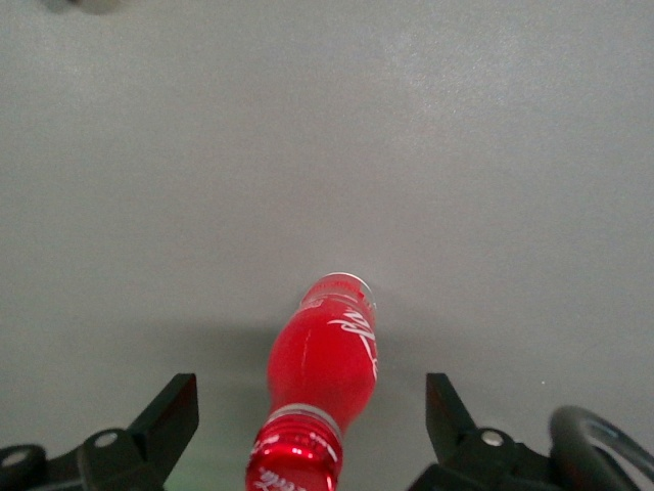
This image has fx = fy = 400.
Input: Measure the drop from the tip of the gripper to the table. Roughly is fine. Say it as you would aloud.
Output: One hundred thirty-nine millimetres
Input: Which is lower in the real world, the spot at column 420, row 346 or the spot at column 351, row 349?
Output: The spot at column 420, row 346
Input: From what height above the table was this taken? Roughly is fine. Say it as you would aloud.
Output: Two hundred eighty-six millimetres
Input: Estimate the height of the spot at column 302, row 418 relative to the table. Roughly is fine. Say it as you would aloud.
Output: One hundred eighty-one millimetres
